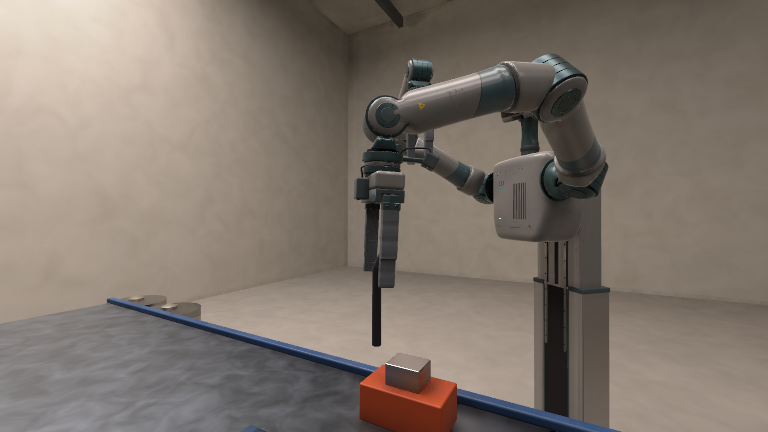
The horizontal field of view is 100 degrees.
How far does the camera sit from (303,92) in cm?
642.6

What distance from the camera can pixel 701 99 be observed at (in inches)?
185.01

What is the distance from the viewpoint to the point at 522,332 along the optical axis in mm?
3323

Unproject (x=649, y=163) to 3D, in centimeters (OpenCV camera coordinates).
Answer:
(406.6, -80.4, 498.6)

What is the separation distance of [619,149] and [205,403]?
628.2cm

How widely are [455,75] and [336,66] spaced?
270.7cm

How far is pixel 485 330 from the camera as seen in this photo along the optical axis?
337.9 cm

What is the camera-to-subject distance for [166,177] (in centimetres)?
422.4

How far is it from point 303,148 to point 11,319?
450.9 centimetres

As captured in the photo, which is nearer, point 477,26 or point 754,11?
point 754,11

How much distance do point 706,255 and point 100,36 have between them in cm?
825.9

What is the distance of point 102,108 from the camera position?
3.640 m

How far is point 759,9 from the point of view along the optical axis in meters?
4.417

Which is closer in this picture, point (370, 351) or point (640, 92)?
point (370, 351)

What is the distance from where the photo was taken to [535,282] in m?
1.316

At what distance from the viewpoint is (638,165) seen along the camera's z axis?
5.051m

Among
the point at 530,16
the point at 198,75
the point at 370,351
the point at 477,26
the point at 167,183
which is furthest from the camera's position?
the point at 477,26

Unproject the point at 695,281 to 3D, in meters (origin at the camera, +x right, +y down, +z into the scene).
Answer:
(4.522, 0.951, 4.726)

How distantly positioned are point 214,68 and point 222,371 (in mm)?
5269

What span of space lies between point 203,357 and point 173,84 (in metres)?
4.725

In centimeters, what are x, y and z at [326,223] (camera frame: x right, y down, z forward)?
(-124.5, 16.2, 704.9)

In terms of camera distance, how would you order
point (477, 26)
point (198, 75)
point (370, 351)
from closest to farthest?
point (370, 351), point (198, 75), point (477, 26)

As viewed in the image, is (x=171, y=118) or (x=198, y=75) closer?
(x=171, y=118)
